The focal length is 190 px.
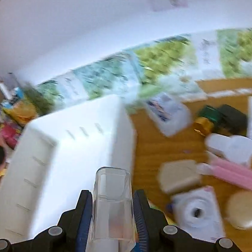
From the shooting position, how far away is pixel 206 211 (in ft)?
0.646

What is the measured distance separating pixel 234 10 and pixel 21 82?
1.980 ft

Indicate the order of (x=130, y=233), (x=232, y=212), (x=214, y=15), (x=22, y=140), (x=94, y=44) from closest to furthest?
(x=130, y=233), (x=232, y=212), (x=214, y=15), (x=22, y=140), (x=94, y=44)

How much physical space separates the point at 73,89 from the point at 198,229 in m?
0.467

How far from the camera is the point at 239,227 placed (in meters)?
0.173

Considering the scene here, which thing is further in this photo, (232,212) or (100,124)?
(100,124)

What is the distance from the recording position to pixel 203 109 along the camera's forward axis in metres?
0.291

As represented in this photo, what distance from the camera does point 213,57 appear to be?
0.377 m

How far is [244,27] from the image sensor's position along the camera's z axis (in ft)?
0.978

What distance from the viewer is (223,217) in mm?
201

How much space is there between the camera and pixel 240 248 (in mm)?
163

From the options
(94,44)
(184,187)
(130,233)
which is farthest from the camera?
(94,44)

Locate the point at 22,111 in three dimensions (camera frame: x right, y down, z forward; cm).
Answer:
(-30.2, -5.0, 48.7)

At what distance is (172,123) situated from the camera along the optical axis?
1.027ft

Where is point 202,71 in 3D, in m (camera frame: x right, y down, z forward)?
(0.184, -0.134, 0.407)

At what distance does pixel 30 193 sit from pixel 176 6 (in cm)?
49.7

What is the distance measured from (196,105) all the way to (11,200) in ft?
1.365

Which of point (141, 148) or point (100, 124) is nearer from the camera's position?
point (141, 148)

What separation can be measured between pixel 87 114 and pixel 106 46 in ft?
0.561

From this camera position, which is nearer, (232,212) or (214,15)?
(232,212)

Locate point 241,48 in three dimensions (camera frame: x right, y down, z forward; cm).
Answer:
(26.3, -18.5, 33.6)

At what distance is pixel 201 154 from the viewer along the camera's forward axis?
0.278 metres

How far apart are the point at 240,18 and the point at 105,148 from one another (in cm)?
40.4
